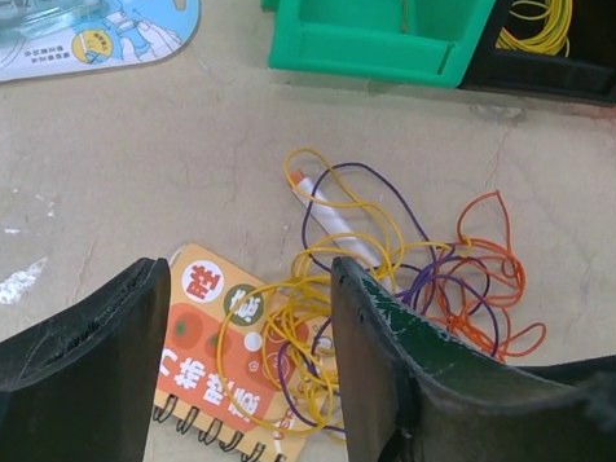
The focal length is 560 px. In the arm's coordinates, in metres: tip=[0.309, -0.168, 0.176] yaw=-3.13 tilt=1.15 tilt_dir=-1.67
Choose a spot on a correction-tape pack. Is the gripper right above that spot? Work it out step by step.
Correction-tape pack: pixel (44, 9)
Spot straight below the gripper: (190, 310)
Error right in the picture ≈ -0.088 m
Error up in the picture ≈ 0.157 m
Picture right, in the arm's axes = (cos(yaw), sin(yaw)) = (cos(-3.13), sin(-3.13)) = (-1.000, -0.012)
Picture up, in the arm's axes = (-sin(yaw), cos(yaw)) = (0.012, -1.000)
Move = error right × picture right + error up × picture up = -0.088 × (-1.000, -0.012) + 0.157 × (0.012, -1.000) = (0.090, -0.156) m
Target = tip + move = (0.309, -0.168) + (0.090, -0.156) = (0.399, -0.324) m
Distance to move = √(0.090² + (-0.156)²) = 0.180 m
Lined up (within 0.02 m)? 0.180 ≥ 0.02, so no
